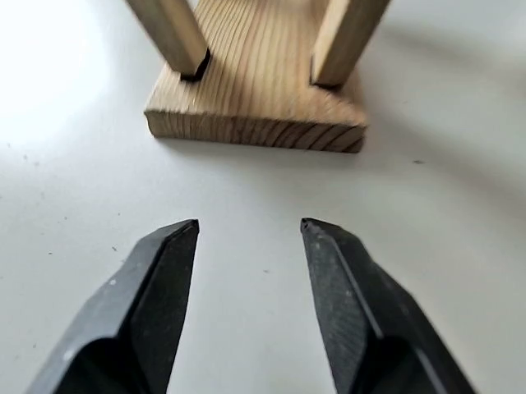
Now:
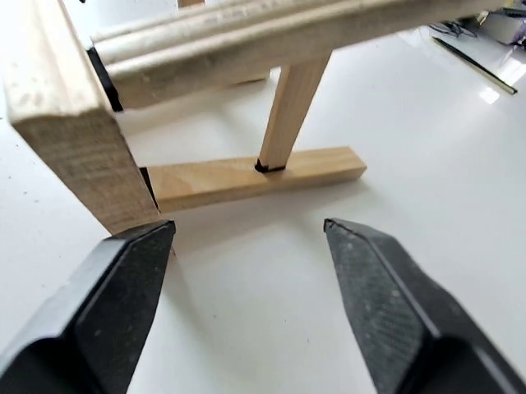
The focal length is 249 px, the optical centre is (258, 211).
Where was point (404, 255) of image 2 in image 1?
on the gripper
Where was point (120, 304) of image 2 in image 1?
on the gripper
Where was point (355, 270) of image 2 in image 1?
on the gripper
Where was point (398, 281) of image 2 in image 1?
on the gripper
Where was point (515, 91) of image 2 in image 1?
out of view
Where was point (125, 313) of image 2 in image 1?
on the gripper
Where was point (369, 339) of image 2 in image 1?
on the gripper
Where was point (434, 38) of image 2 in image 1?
out of view
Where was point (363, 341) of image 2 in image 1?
on the gripper
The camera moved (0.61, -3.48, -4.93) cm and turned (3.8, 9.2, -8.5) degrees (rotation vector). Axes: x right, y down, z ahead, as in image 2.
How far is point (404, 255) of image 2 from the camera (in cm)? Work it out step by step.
Same point in image 1: it moves with the camera, so can't triangulate
Depth by eye ≈ 6.5 cm
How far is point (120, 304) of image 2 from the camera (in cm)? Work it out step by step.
Same point in image 1: it moves with the camera, so can't triangulate
Depth by eye ≈ 6.4 cm
